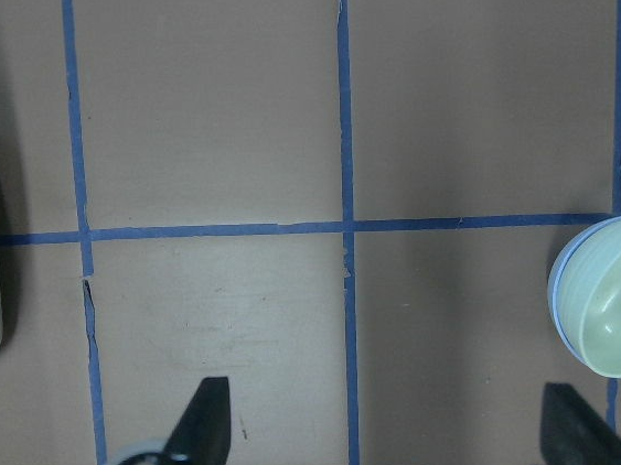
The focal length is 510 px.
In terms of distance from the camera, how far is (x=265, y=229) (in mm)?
464

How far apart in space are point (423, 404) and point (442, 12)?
35.3 cm

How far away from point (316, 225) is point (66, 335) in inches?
10.07

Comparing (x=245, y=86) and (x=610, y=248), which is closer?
(x=610, y=248)

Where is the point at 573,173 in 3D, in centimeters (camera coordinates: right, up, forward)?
(23.2, 5.2, 44.4)

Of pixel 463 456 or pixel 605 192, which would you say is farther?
pixel 463 456

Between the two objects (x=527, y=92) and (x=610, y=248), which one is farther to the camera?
(x=527, y=92)

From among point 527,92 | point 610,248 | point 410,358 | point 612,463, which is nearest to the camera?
point 612,463

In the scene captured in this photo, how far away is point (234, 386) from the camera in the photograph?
48.3cm

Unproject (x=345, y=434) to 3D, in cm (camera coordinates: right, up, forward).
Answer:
(3.3, -19.0, 48.2)

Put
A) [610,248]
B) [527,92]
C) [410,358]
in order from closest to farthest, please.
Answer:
1. [610,248]
2. [527,92]
3. [410,358]

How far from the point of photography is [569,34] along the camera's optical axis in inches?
16.96

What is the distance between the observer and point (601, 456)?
11.0 cm

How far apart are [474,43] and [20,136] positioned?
41.1 centimetres

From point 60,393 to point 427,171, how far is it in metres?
0.402

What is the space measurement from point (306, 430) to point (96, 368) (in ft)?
0.674

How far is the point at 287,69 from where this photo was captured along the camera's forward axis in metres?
0.448

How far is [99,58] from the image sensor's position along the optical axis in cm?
45.5

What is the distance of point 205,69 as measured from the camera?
0.451 metres

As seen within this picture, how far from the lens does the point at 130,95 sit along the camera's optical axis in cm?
45.7

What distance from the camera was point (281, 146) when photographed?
0.455 m

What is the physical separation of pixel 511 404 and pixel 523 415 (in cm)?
1.6

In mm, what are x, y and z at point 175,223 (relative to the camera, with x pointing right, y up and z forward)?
(-122, 9, 468)
